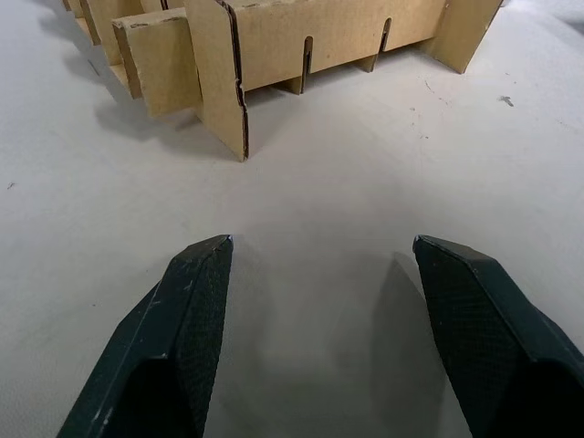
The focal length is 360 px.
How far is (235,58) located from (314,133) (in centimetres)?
4.2

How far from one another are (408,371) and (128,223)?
0.273 feet

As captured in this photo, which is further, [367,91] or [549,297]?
[367,91]

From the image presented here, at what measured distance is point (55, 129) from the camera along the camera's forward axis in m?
0.126

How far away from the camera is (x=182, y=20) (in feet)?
0.357

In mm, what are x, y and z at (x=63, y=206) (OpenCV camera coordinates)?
(-68, -5, 105)

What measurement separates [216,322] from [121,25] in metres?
0.090

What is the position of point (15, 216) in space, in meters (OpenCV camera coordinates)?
(-0.079, -0.002, 0.101)

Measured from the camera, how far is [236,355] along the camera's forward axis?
0.080 m

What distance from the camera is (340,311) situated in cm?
9.0

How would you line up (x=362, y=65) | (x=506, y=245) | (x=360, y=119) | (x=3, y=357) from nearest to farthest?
(x=3, y=357) → (x=506, y=245) → (x=360, y=119) → (x=362, y=65)

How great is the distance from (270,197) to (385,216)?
0.118 feet

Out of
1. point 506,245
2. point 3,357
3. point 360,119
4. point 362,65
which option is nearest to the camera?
point 3,357

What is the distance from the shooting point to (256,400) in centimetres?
7.6

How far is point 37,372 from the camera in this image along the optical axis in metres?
0.076

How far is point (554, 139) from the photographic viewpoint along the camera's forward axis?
14.4 centimetres

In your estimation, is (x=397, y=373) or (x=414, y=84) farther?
(x=414, y=84)

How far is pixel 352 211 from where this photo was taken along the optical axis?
0.111 m

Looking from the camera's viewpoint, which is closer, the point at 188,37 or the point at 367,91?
the point at 188,37

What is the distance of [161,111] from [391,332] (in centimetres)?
10.2

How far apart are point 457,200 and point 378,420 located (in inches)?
2.90

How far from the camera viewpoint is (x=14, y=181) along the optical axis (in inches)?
4.31

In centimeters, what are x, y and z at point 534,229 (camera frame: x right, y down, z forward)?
(7.5, 0.2, 11.1)
